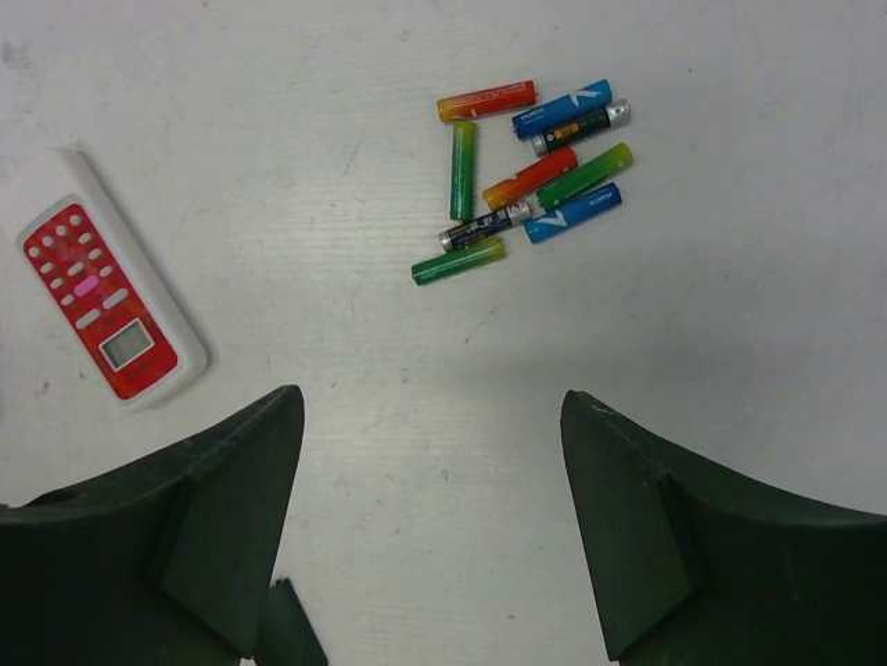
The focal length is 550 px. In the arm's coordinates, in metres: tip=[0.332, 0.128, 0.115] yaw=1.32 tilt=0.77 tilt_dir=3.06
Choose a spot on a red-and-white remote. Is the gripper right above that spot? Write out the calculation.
Red-and-white remote: pixel (63, 222)
Spot straight below the gripper: (471, 345)
Gap right in the image: about -0.200 m
Gap up in the image: about 0.058 m
Image right, in the arm's axes = (cos(yaw), sin(yaw)) = (cos(1.32), sin(1.32)) = (0.248, 0.969)
Image up, in the arm's axes = (-sin(yaw), cos(yaw)) = (-0.969, 0.248)
Move = gap right * image right + gap up * image up = -0.200 * (0.248, 0.969) + 0.058 * (-0.969, 0.248) = (-0.106, -0.179) m
Target = tip + move = (0.332, 0.128) + (-0.106, -0.179) = (0.226, -0.051) m
Length of the move = sqrt((-0.106)^2 + (-0.179)^2) = 0.208 m
Lined up (within 0.02 m)? 0.208 >= 0.02, so no
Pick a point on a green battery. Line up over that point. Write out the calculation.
Green battery: pixel (463, 131)
Spot straight below the gripper: (471, 345)
Gap right in the image: about -0.003 m
Gap up in the image: about 0.097 m
Image right, in the arm's axes = (cos(yaw), sin(yaw)) = (cos(1.32), sin(1.32)) = (0.248, 0.969)
Image up, in the arm's axes = (-sin(yaw), cos(yaw)) = (-0.969, 0.248)
Move = gap right * image right + gap up * image up = -0.003 * (0.248, 0.969) + 0.097 * (-0.969, 0.248) = (-0.095, 0.021) m
Target = tip + move = (0.332, 0.128) + (-0.095, 0.021) = (0.237, 0.149) m
Length of the move = sqrt((-0.095)^2 + 0.021^2) = 0.097 m
Lined up already (within 0.02 m)? 0.097 >= 0.02, so no
